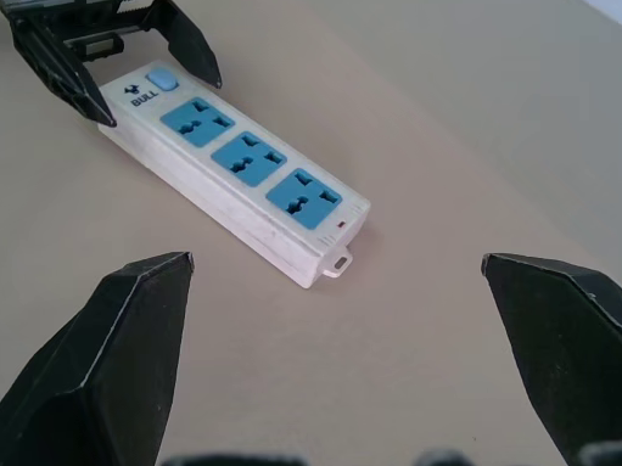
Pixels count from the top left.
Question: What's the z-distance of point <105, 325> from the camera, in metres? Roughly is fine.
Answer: 0.07 metres

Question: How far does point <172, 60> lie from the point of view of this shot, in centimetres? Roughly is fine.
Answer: 35 centimetres

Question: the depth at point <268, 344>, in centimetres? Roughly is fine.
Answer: 26 centimetres

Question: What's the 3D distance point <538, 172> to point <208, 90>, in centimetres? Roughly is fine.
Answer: 27 centimetres

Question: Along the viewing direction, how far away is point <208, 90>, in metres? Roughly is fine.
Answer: 0.31 metres

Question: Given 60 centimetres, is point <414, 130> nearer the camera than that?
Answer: Yes

